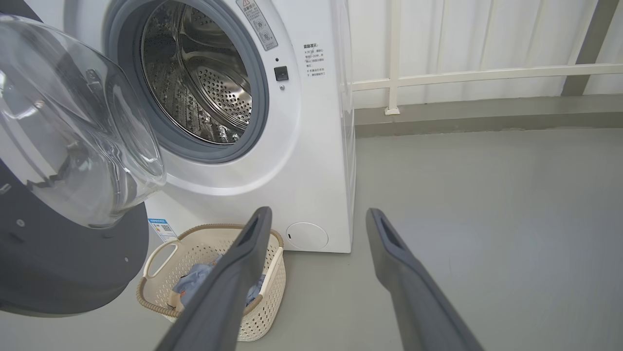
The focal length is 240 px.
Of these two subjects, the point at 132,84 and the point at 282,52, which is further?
the point at 132,84

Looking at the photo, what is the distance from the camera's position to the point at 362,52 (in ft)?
3.682

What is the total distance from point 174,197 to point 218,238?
0.150m

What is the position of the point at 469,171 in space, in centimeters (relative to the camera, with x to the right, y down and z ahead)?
(55.8, 0.0, 84.2)

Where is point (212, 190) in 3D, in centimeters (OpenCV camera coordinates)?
(-22.8, 4.4, 57.5)

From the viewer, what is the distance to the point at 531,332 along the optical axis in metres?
0.412

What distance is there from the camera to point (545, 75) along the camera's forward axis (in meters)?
1.008

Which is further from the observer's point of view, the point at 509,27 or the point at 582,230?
the point at 509,27

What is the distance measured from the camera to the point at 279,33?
0.363m

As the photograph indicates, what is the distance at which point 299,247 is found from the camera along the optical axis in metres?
0.621

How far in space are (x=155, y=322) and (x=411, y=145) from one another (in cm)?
105.9

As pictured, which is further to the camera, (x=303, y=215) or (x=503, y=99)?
(x=503, y=99)

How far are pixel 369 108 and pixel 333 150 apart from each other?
36.68 inches

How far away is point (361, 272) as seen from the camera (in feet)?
1.895

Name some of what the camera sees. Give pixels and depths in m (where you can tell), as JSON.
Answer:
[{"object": "basket", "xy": [161, 253], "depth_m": 0.540}, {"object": "clothes", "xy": [194, 282]}]

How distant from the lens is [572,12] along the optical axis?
0.897 metres

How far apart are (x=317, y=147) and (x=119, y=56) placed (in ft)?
1.313

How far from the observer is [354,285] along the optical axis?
1.811 feet
